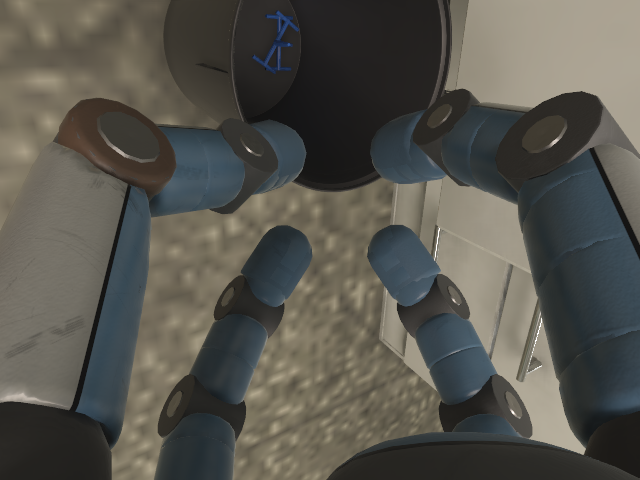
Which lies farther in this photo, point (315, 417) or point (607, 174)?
point (315, 417)

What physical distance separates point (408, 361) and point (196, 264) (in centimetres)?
47.3

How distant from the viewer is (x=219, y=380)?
154 mm

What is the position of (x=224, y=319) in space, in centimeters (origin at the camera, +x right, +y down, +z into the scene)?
(-3.4, 2.9, 16.5)

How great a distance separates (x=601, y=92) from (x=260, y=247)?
0.427 ft

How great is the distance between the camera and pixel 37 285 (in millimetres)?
62

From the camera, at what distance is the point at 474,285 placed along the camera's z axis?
72.9cm

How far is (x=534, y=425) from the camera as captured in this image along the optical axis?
0.69 metres

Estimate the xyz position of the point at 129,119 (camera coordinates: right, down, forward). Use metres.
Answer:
(-0.039, -0.024, 0.093)

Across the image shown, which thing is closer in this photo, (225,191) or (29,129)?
(225,191)

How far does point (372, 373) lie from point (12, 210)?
1.06 metres

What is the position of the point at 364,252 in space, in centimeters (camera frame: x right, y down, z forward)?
(8.7, 2.5, 90.1)

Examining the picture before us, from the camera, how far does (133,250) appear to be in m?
0.08

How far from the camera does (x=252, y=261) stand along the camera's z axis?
0.17m

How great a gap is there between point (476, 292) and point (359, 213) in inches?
9.96

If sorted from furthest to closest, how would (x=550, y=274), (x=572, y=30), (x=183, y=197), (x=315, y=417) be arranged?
(x=315, y=417)
(x=572, y=30)
(x=183, y=197)
(x=550, y=274)

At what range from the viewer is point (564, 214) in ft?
0.24

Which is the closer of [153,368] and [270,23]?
[270,23]

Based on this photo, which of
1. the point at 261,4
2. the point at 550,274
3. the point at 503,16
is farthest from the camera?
the point at 261,4

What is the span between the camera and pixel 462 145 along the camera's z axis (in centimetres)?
11.2

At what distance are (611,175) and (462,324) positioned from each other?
96mm

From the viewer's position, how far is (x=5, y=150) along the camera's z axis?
52.4cm

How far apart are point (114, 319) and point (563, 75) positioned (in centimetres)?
16.7
